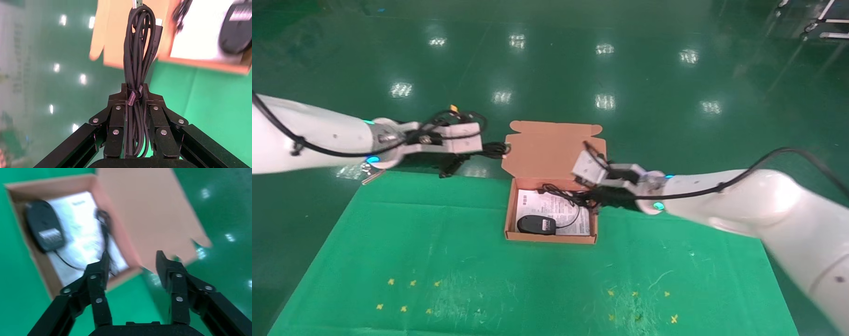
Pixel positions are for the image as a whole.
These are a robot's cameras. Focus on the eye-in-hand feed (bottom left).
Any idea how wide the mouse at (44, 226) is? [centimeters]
5.5 cm wide.
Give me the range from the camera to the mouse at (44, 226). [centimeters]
Approximately 29.2 cm.
